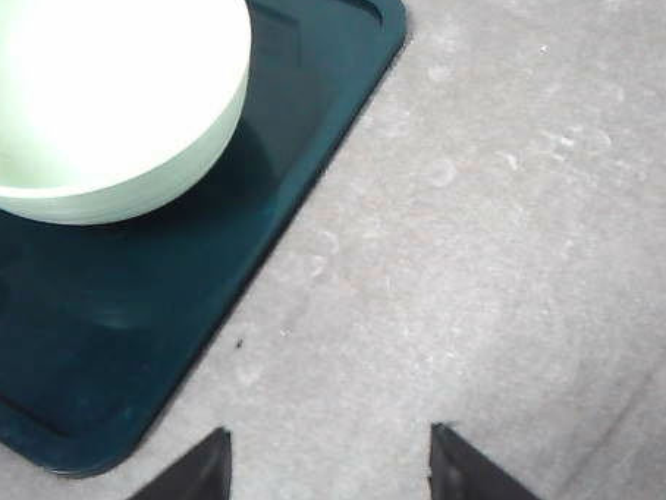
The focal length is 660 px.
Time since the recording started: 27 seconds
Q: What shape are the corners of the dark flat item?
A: Rounded
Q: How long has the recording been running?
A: The recording has been running for 27 seconds.
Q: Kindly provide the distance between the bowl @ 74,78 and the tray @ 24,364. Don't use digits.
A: five inches
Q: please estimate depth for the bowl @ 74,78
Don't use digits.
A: twelve inches
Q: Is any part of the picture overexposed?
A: Yes, the upper left is so bright that detail is washed out.
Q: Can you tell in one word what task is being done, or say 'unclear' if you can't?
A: Unclear
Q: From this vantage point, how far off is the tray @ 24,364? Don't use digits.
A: ten inches
